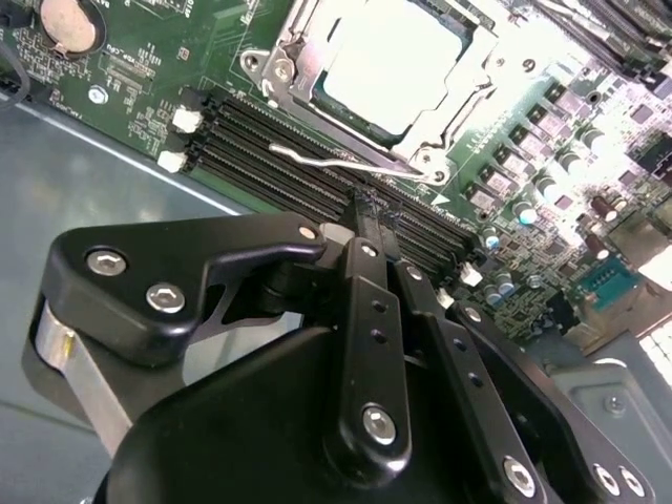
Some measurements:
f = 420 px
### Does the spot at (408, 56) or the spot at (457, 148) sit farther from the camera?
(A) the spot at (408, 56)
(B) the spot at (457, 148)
(B) the spot at (457, 148)

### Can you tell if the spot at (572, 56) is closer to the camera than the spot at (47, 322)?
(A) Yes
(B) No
(B) No

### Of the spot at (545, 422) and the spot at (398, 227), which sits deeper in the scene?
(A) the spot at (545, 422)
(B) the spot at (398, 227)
(B) the spot at (398, 227)

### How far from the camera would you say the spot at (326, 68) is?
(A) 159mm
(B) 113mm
(A) 159mm

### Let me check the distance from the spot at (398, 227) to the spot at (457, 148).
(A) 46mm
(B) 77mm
(A) 46mm

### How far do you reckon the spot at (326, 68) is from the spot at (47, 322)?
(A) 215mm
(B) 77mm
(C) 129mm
(C) 129mm

